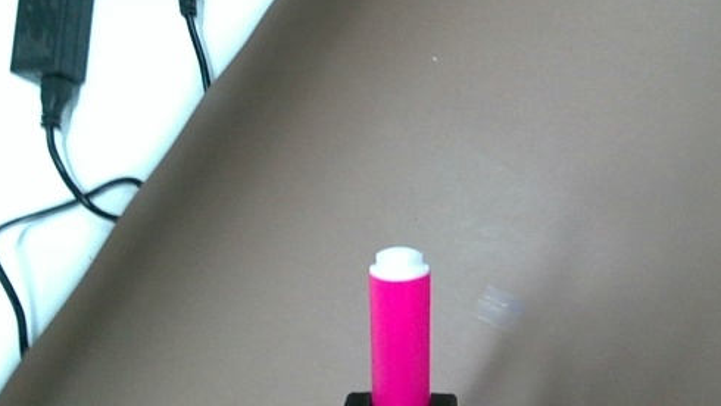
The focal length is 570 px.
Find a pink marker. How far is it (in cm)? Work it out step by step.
Location: (399, 275)
Opposite edges: (373, 403), (428, 403)
Span in the image = 428 - 373 = 55 px
Physical span ≈ 1.4 cm
Distance from the camera = focal length × physical span / span in the image = 570 × 1.4 / 55 = 14.5 cm
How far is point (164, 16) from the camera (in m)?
0.458
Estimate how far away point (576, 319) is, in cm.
38.6
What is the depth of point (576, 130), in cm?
40.6
